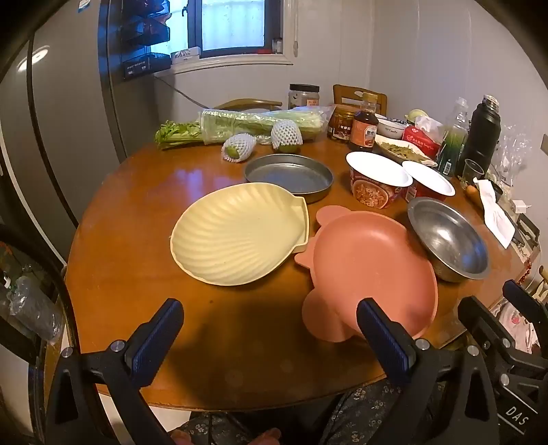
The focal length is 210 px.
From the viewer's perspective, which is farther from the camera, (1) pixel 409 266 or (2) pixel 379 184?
(2) pixel 379 184

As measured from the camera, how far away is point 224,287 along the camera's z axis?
0.625ft

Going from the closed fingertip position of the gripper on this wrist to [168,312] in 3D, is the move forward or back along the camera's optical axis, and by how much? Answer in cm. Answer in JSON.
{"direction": "back", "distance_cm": 4.2}

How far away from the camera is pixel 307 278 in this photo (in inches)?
7.88

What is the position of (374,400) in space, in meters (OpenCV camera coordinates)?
(0.143, 0.225, 0.203)

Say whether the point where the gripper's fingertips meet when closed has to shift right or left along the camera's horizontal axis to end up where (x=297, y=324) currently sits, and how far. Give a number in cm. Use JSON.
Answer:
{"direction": "right", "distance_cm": 2.2}

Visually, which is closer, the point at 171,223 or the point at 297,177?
the point at 171,223

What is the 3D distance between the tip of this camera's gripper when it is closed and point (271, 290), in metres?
0.06

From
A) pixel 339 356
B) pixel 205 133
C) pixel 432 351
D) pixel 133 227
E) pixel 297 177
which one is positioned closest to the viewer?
pixel 432 351

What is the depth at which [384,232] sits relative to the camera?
224 mm

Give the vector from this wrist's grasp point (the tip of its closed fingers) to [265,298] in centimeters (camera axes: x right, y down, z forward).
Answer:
(-0.6, 1.8, 5.4)

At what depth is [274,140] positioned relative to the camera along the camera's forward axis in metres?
0.39

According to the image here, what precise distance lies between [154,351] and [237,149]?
34.6 centimetres

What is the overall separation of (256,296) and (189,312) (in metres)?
0.06

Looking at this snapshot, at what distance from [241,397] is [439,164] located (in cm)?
60.9

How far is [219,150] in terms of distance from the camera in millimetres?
425

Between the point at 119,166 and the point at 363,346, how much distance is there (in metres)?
0.59

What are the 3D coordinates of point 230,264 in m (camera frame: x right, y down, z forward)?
(-0.041, 0.024, 0.201)

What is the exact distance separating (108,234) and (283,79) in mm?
1417

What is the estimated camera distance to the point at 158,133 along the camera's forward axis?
1.300ft

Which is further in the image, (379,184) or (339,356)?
(379,184)

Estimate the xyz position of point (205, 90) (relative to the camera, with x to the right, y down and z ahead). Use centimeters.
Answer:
(-43.5, -97.2, 106.9)

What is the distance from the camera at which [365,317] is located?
0.10 metres

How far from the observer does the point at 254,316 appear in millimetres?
171

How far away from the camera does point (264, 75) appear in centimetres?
107.7

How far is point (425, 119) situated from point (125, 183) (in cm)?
79.6

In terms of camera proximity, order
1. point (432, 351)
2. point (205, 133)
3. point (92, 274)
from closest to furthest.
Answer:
point (432, 351) → point (92, 274) → point (205, 133)
